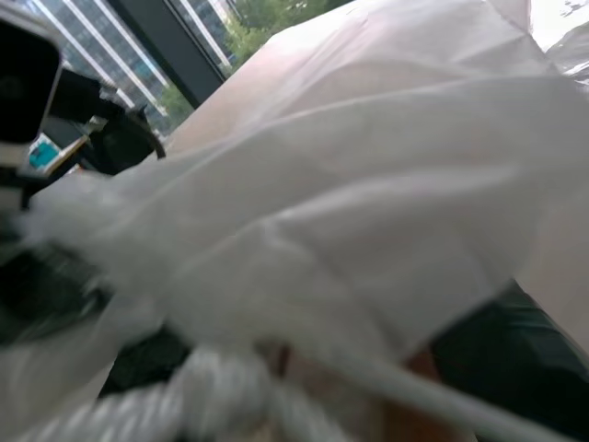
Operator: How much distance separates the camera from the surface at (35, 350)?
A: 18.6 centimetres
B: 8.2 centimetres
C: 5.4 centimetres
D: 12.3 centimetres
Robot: D
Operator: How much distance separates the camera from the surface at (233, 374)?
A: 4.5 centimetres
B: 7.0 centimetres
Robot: B
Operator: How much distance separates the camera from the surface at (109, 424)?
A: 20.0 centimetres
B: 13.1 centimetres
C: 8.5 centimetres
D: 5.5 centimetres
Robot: C
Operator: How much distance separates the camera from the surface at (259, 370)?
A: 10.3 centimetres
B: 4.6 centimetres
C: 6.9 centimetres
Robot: C
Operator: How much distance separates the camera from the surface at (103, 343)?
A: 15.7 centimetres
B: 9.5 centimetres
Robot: B
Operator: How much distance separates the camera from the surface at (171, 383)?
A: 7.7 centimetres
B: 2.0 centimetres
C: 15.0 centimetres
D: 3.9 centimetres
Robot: A
